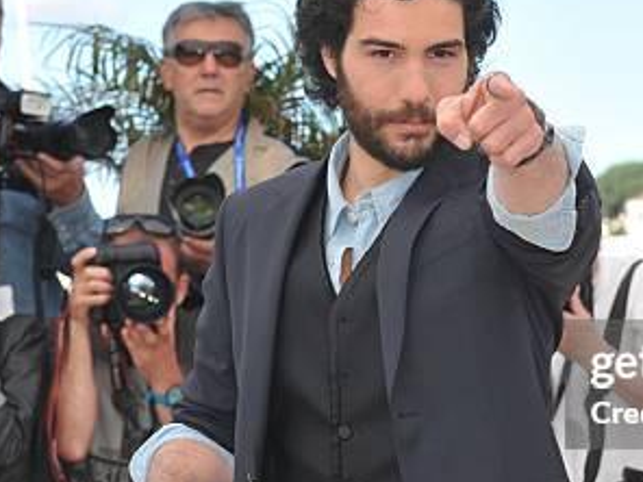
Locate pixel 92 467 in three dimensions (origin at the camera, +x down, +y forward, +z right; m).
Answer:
(0.51, 4.40, -0.51)

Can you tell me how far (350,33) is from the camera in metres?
2.25

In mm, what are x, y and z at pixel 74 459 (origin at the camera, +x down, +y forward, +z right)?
(488, 4412, -550)

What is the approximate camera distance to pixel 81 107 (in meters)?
5.92

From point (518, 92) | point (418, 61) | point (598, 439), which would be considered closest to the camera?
point (518, 92)

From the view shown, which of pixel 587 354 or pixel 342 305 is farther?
pixel 587 354

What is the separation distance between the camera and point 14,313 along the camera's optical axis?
4.74m

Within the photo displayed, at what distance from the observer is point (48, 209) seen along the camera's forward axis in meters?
5.08

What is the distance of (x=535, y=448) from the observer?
2.08m

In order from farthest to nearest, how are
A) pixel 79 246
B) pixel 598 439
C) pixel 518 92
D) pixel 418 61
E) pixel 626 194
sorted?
pixel 626 194 → pixel 79 246 → pixel 598 439 → pixel 418 61 → pixel 518 92

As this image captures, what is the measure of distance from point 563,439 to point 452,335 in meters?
2.10

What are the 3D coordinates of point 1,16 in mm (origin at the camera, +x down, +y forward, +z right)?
(-593, 5215, -843)

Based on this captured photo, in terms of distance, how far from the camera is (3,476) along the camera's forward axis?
443 centimetres

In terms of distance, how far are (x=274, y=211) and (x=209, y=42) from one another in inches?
113

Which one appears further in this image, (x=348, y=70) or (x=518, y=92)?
(x=348, y=70)

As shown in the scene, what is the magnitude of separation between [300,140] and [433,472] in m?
3.65

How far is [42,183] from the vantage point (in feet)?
16.4

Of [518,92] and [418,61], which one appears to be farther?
[418,61]

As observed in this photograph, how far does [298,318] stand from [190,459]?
8.6 inches

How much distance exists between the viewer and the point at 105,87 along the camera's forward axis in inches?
233

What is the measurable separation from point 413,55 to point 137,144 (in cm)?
317

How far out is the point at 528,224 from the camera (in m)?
1.99

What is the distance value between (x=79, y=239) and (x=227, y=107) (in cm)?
51
